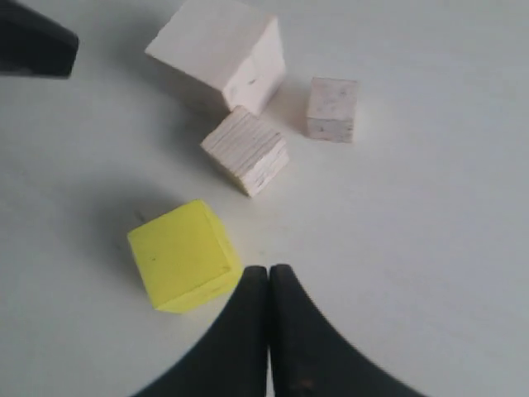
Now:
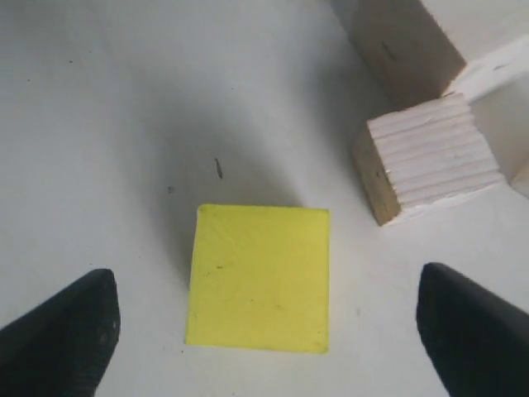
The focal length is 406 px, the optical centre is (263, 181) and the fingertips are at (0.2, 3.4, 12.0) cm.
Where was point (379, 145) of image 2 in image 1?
[213, 152]
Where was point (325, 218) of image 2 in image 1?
[197, 203]
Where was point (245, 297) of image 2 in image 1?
[174, 266]
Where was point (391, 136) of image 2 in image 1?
[217, 144]
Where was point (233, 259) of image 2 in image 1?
[158, 251]
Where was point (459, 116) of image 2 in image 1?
[245, 117]
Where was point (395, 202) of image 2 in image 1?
[237, 177]
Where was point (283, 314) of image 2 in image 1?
[199, 263]
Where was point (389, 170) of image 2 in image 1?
[224, 162]
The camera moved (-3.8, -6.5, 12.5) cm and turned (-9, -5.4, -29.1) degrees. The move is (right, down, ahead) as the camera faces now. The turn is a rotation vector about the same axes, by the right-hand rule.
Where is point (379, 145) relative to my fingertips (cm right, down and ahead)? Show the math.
Same point in image 1: (213, 152)
Lens distortion: small
Corrected for the turn = (213, 152) rotated by (9, 5.4, 29.1) degrees = (286, 78)
Disparity in x = 286 - 379 = -93 px
Pixels from centre = 286 - 263 = 23 px
Depth = (focal length * move right - pixels from centre * move ahead) / disparity = (406 * (-3.8) - 23 * 12.5) / (-93) = (-1542.8 - 287.5) / (-93) = -1830.3 / (-93) = 19.7 cm
Right of the camera = (x - centre x) * depth / focal length = (379 - 263) * 19.7 / 406 = 5.6 cm
Down from the camera = (y - centre y) * depth / focal length = (145 - 181) * 19.7 / 406 = -1.7 cm
Offset = (right, down, depth) - fingertips = (5.6, -1.7, 19.7) - (0.2, 3.4, 12.0) = (5.4, -5.1, 7.7) cm
Between the fingers? no
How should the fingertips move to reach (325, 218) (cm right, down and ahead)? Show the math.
Same point in image 1: (197, 203)
Lens distortion: small
Corrected for the turn = (197, 203) rotated by (9, 5.4, 29.1) degrees = (247, 116)
Disparity in y = 116 - 218 = -102 px
Pixels from centre = 116 - 181 = -65 px
Depth = (focal length * move down - pixels from centre * move ahead) / disparity = (406 * (-6.5) - (-65) * 12.5) / (-102) = (-2639 - (-812.5)) / (-102) = -1826.5 / (-102) = 17.9 cm
Right of the camera = (x - centre x) * depth / focal length = (325 - 263) * 17.9 / 406 = 2.7 cm
Down from the camera = (y - centre y) * depth / focal length = (218 - 181) * 17.9 / 406 = 1.6 cm
Offset = (right, down, depth) - fingertips = (2.7, 1.6, 17.9) - (0.2, 3.4, 12.0) = (2.5, -1.8, 5.9) cm
Between the fingers? no
